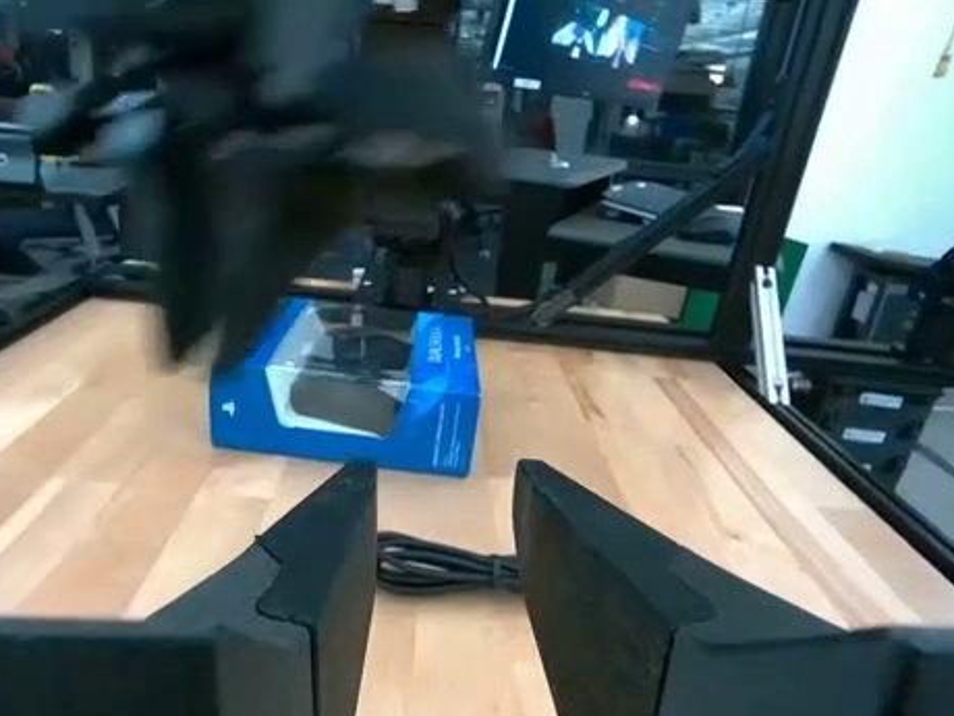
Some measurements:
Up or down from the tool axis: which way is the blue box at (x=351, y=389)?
Down.
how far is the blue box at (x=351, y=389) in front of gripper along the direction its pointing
32.8 cm.
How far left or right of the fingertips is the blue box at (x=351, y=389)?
3.3 cm left.
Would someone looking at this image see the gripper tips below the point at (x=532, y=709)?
No.
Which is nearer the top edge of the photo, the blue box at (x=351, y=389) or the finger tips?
The blue box at (x=351, y=389).
